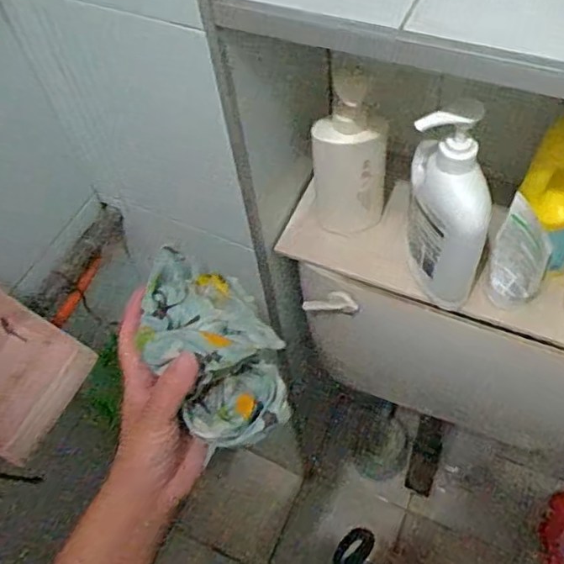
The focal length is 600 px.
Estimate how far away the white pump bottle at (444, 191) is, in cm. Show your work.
Edges: (451, 103), (451, 310)
Physical span ≈ 20.9 cm
Span in the image = 310 - 103 = 207 px
Distance = focal length × physical span / span in the image = 600 × 20.9 / 207 = 60.6 cm
